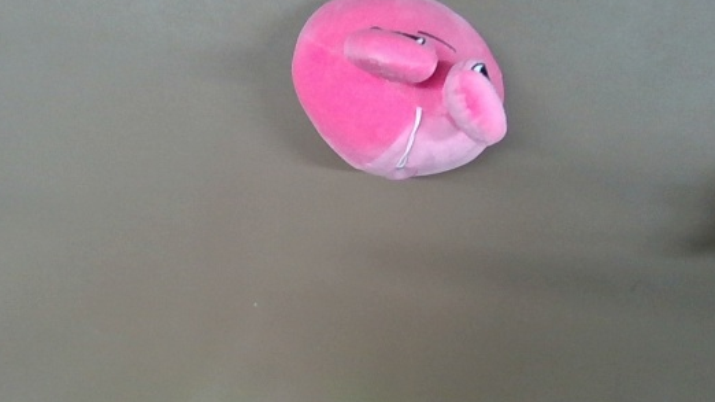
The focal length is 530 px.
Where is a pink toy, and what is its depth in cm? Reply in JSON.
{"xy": [399, 84], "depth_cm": 38.4}
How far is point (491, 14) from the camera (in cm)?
49.8
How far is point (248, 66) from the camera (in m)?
0.53
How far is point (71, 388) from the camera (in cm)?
67.5
